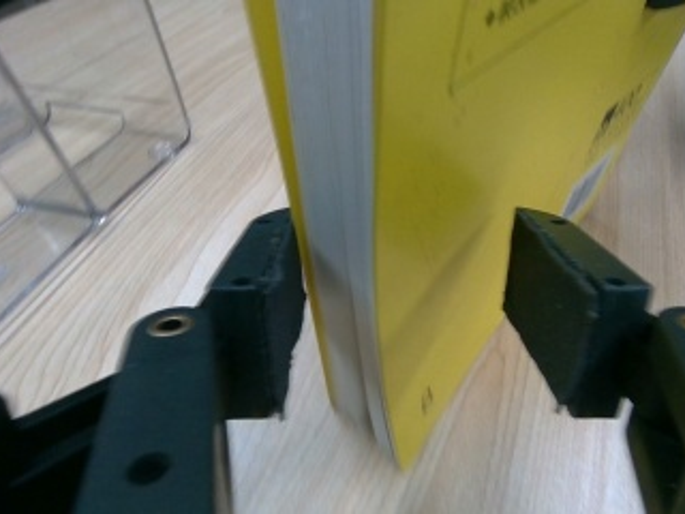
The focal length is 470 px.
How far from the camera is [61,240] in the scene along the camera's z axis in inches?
8.67

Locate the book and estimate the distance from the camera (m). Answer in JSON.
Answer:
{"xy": [457, 215], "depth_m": 0.099}

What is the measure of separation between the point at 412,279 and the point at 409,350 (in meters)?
0.02

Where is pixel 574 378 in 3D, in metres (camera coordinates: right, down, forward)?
(0.039, 0.020, 0.075)

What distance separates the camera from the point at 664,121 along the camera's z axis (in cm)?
25.6

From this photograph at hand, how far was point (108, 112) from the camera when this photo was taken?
9.36 inches

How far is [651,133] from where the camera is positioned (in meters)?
0.25

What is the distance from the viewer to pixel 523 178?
0.388 ft

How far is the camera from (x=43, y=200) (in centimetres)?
22.9

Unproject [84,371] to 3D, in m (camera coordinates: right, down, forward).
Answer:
(-0.093, 0.042, 0.175)

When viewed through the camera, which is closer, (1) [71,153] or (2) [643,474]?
(2) [643,474]

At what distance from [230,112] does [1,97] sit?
12.9cm

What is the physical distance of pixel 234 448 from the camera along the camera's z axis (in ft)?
0.49

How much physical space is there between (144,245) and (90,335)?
0.159 feet

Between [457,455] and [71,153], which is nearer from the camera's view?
[457,455]

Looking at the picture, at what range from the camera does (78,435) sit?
68 millimetres

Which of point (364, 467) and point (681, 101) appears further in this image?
point (681, 101)

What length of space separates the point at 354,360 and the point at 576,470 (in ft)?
0.27
